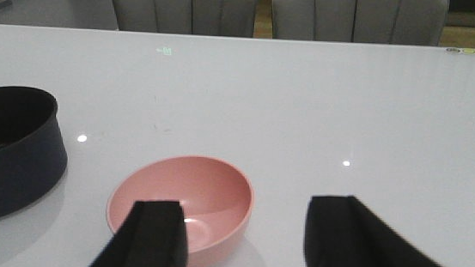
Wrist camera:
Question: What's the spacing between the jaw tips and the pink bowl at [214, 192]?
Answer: 32.7 centimeters.

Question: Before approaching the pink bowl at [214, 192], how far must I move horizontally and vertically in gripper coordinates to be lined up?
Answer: Left 2.7 centimeters, then down 16.0 centimeters.

